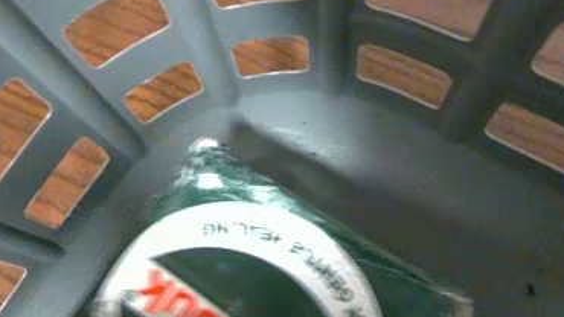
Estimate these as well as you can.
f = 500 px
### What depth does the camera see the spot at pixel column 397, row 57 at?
approx. 9.9 centimeters

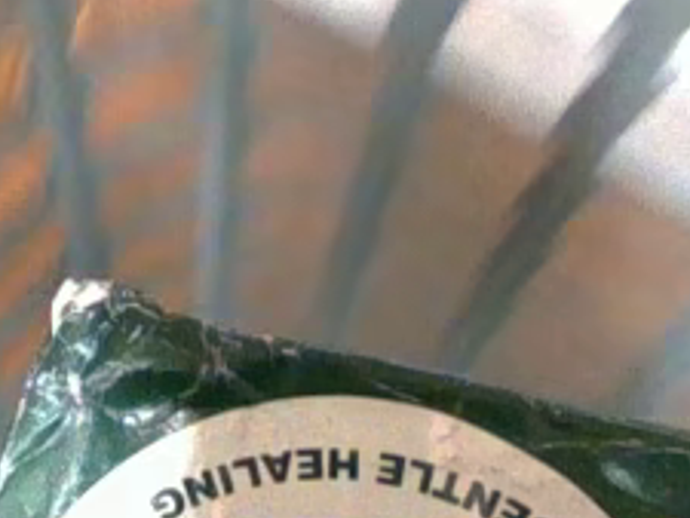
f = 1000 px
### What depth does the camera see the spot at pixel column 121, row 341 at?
approx. 7.7 centimeters

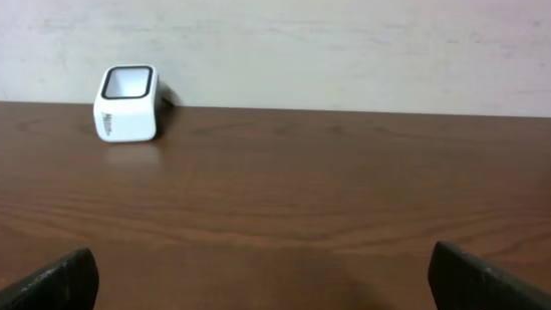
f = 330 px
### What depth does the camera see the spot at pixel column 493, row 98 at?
approx. 58.7 centimeters

